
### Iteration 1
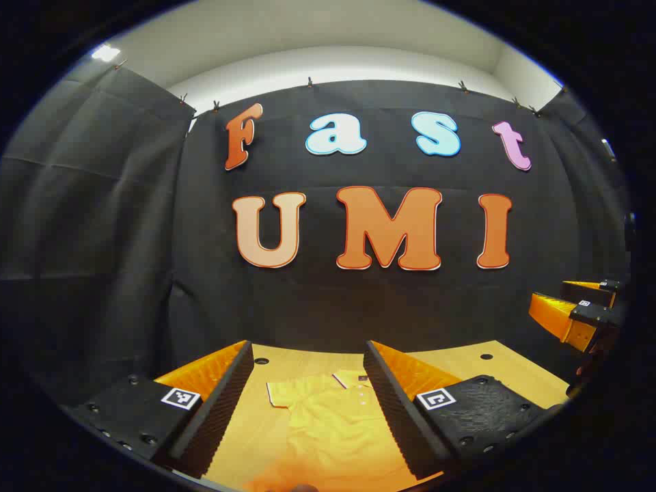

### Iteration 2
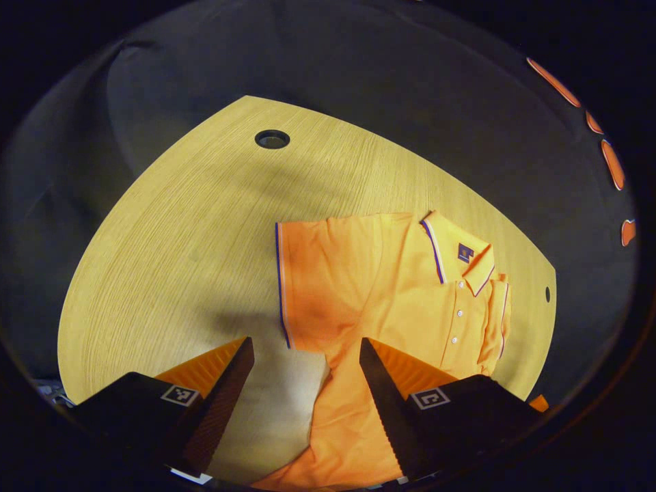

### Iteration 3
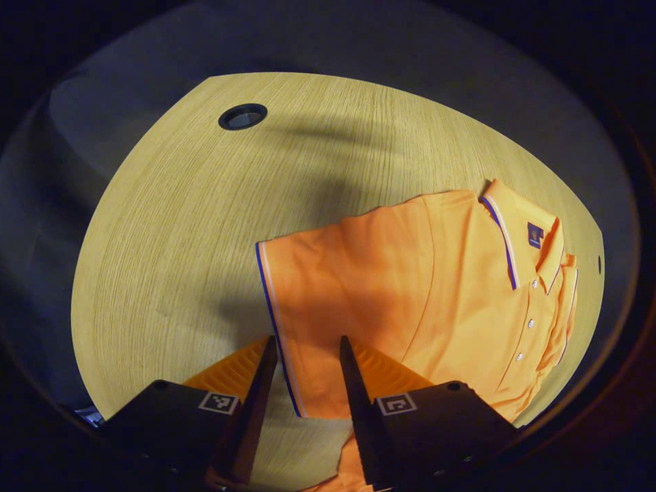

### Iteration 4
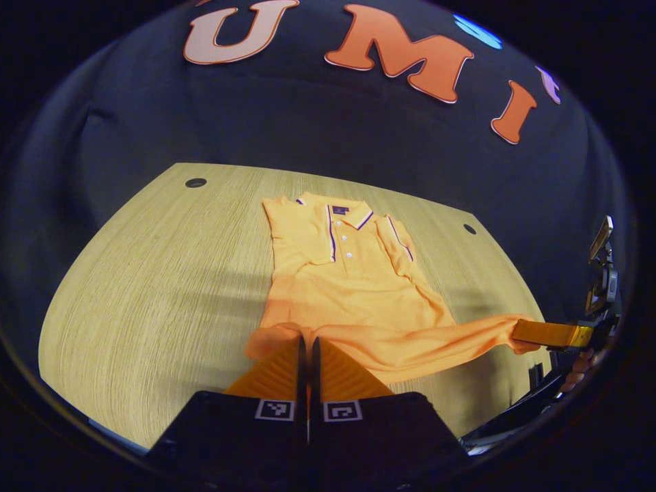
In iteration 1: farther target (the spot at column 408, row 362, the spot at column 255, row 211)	spot at column 255, row 211
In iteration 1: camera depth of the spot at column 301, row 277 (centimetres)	83.7
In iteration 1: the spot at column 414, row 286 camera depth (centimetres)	76.9
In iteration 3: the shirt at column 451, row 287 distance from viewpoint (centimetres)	14.7
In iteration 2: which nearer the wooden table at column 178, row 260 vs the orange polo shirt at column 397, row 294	wooden table
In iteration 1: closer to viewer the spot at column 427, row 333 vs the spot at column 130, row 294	spot at column 130, row 294
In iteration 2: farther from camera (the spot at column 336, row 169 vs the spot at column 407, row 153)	spot at column 407, row 153
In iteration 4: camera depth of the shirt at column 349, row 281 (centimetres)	33.6
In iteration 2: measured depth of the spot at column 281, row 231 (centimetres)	24.6
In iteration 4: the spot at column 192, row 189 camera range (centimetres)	45.4
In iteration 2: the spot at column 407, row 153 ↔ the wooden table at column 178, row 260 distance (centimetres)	44.7
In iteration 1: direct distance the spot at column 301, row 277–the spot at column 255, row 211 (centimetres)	36.3
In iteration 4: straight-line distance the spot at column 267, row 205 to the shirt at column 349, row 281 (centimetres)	24.6
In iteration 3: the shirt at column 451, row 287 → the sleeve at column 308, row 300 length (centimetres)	11.0
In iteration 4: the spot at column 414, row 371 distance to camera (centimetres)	18.6
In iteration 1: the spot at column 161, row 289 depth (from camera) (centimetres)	69.5
